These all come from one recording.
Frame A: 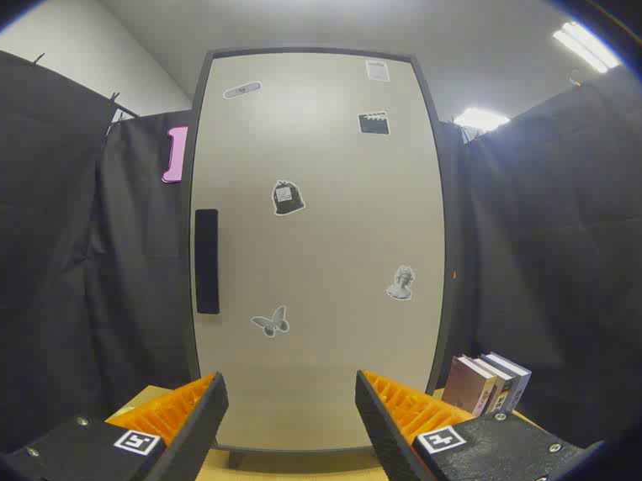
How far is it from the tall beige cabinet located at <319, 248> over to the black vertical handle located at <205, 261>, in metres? 0.144 m
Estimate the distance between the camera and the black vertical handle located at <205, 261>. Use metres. 0.318 m
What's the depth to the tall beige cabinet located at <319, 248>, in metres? 0.329 m
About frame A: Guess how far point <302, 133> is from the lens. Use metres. 0.335 m
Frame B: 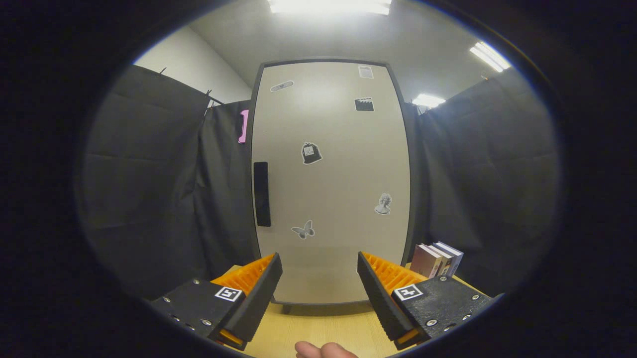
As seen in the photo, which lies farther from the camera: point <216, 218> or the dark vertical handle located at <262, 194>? point <216, 218>
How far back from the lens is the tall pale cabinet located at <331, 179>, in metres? 0.310 m
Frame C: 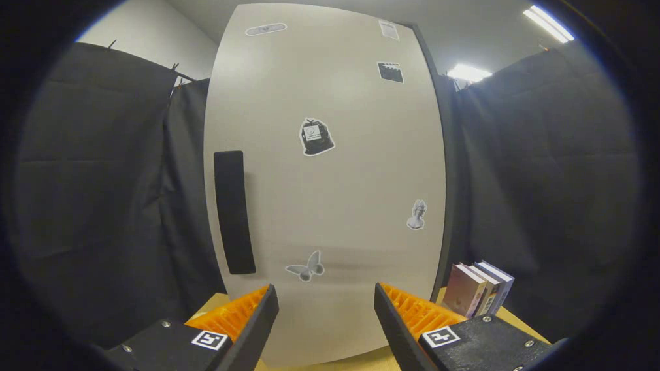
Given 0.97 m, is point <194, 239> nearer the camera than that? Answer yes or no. yes
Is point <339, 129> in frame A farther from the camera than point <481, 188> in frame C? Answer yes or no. no
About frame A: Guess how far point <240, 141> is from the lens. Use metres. 0.330 m
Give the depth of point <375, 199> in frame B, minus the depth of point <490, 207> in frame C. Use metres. -0.437 m
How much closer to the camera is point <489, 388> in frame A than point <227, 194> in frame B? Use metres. 0.493 m
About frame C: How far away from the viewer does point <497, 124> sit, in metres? 0.689 m
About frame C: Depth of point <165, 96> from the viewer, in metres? 0.646 m
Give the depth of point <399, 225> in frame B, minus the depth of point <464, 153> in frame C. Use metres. -0.538 m
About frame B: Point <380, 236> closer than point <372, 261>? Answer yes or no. no
